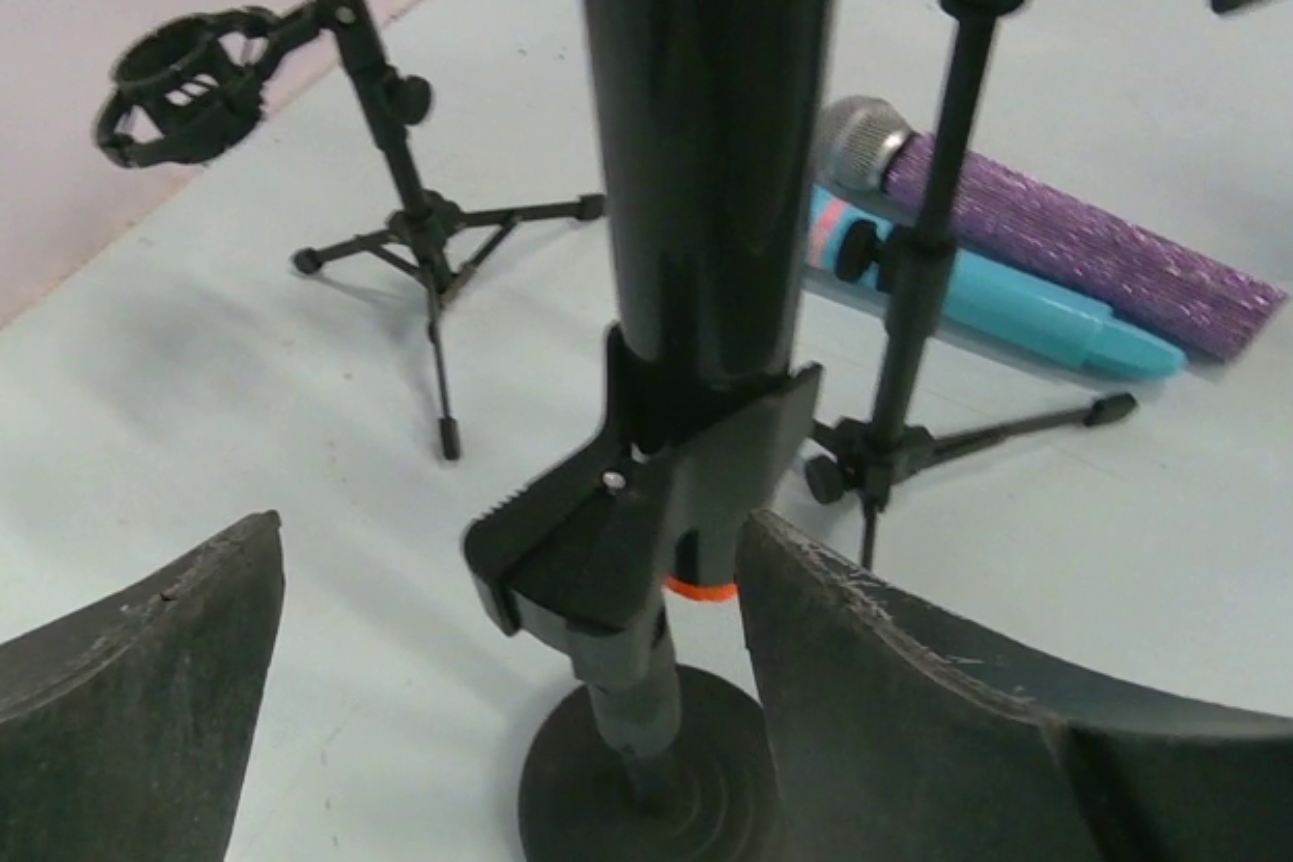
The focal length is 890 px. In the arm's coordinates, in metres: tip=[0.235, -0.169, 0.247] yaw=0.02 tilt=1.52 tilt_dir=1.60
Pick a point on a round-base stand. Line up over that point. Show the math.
Round-base stand: at (691, 854)
Going straight down, the gripper lands at: (532, 586)
Gap right in the image ≈ 0.016 m
Gap up in the image ≈ -0.006 m
Image right, in the arm's axes = (cos(yaw), sin(yaw)) = (cos(0.02), sin(0.02)) = (1.000, 0.020)
Image up, in the arm's axes = (-sin(yaw), cos(yaw)) = (-0.020, 1.000)
Move = gap right · image right + gap up · image up = 0.016 · (1.000, 0.020) + (-0.006) · (-0.020, 1.000) = (0.016, -0.006) m
New position = tip + move = (0.235, -0.169) + (0.016, -0.006) = (0.251, -0.175) m
Distance to move = √(0.016² + (-0.006)²) = 0.017 m
Lined up to begin with (within 0.02 m)? 0.017 < 0.02, so yes
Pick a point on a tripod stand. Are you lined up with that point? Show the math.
Tripod stand: at (881, 450)
Going straight down, the gripper lands at: (532, 586)
Gap right in the image ≈ 0.112 m
Gap up in the image ≈ 0.136 m
Image right, in the arm's axes = (cos(yaw), sin(yaw)) = (cos(0.02), sin(0.02)) = (1.000, 0.020)
Image up, in the arm's axes = (-sin(yaw), cos(yaw)) = (-0.020, 1.000)
Move = gap right · image right + gap up · image up = 0.112 · (1.000, 0.020) + 0.136 · (-0.020, 1.000) = (0.109, 0.138) m
New position = tip + move = (0.235, -0.169) + (0.109, 0.138) = (0.344, -0.031) m
Distance to move = √(0.109² + 0.138²) = 0.176 m
Lined up (within 0.02 m)? 0.176 ≥ 0.02, so no
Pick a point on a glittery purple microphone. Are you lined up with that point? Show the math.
Glittery purple microphone: at (1192, 299)
Going straight down, the gripper lands at: (532, 586)
Gap right in the image ≈ 0.267 m
Gap up in the image ≈ 0.211 m
Image right, in the arm's axes = (cos(yaw), sin(yaw)) = (cos(0.02), sin(0.02)) = (1.000, 0.020)
Image up, in the arm's axes = (-sin(yaw), cos(yaw)) = (-0.020, 1.000)
Move = gap right · image right + gap up · image up = 0.267 · (1.000, 0.020) + 0.211 · (-0.020, 1.000) = (0.263, 0.216) m
New position = tip + move = (0.235, -0.169) + (0.263, 0.216) = (0.498, 0.047) m
Distance to move = √(0.263² + 0.216²) = 0.340 m
Lined up (within 0.02 m)? 0.340 ≥ 0.02, so no
